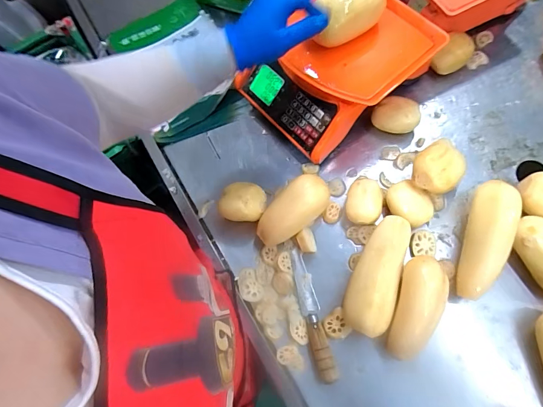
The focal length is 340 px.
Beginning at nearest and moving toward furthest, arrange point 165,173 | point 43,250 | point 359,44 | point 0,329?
point 0,329
point 43,250
point 359,44
point 165,173

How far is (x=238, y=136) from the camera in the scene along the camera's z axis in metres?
0.66

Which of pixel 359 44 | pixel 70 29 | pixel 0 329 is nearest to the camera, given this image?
pixel 0 329

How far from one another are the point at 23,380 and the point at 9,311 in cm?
3.7

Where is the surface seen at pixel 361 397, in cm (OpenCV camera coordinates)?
(13.3, 28.4, 48.2)

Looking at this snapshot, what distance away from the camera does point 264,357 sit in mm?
506

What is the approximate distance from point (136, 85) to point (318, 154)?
29.9cm

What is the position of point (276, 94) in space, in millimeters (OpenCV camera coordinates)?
(12, -196, 619)

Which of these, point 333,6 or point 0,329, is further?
point 333,6

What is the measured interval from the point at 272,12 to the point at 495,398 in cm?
60.4

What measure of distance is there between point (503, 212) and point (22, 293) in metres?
0.56

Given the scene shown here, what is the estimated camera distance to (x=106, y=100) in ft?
1.37

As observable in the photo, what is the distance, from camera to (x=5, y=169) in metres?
0.21

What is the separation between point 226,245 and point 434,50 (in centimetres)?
46.8

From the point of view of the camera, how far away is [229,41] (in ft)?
1.38

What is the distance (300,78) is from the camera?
0.56 m

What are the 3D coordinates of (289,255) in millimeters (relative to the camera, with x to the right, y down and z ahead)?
(32, 87, 560)

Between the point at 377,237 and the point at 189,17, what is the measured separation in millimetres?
644

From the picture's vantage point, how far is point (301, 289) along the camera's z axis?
54.0 centimetres

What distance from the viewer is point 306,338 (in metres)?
0.51

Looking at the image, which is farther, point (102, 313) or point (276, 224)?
point (276, 224)

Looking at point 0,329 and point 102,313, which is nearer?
point 0,329

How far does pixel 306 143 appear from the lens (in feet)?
1.97
